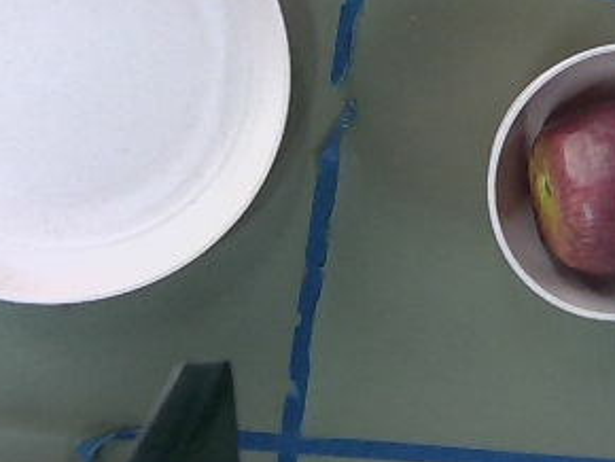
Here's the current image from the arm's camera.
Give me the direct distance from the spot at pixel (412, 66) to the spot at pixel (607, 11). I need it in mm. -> Roughly 94 mm
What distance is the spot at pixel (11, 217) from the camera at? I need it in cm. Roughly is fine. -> Roughly 45 cm
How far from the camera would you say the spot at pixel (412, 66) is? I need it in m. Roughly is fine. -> Roughly 0.44 m
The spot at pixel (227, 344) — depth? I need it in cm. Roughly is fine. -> Roughly 48 cm
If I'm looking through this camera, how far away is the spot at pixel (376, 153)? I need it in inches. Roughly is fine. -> Roughly 18 in
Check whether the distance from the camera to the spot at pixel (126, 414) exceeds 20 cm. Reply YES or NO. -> YES
